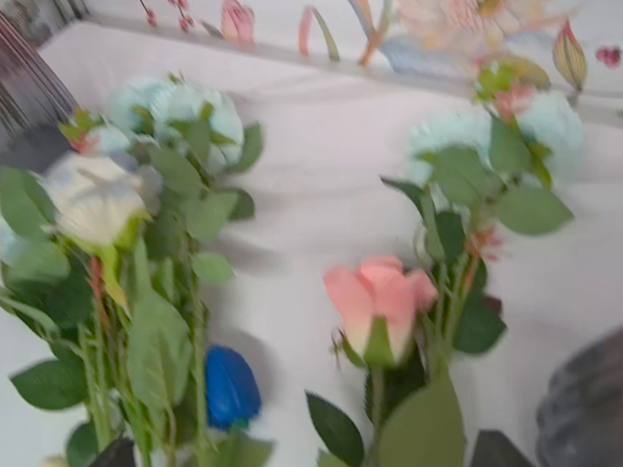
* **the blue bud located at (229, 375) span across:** 28 mm
